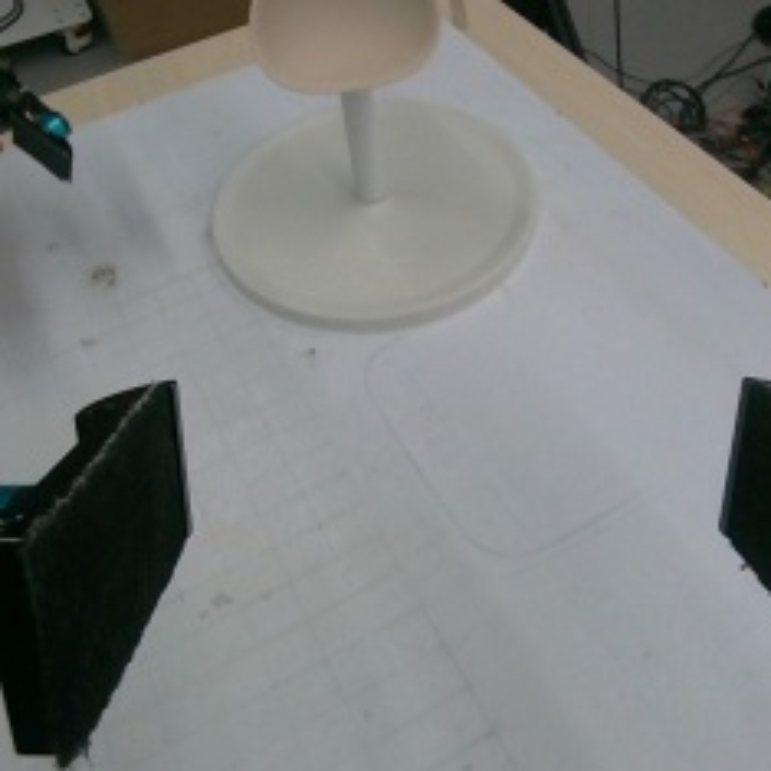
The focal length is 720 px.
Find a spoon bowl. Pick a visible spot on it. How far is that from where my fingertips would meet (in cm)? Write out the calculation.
Where the fingertips would meet: pixel (435, 434), depth ≈ 11.2 cm
Spoon bowl: pixel (342, 41), depth ≈ 35.6 cm
Forward = object depth - fingertip depth = 35.6 - 11.2 = 24.4 cm
Right of the fingertips ≈ -2.7 cm
Down from the fingertips ≈ -18.3 cm
Distance = √(forward² + right² + down²) = √(24.4² + (-2.7)² + (-18.3)²) = 30.6 cm
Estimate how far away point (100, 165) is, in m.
0.518
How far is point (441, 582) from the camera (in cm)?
31.5
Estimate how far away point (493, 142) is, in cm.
47.5
